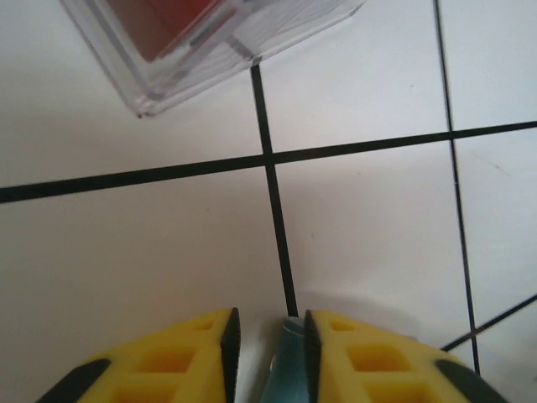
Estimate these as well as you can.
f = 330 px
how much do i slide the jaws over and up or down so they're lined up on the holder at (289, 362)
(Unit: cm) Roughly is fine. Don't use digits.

right one centimetre; down two centimetres

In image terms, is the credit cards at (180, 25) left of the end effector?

yes

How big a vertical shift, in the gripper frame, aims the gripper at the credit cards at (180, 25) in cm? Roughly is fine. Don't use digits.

up eight centimetres

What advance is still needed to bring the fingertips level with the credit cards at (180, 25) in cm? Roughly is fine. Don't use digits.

two centimetres

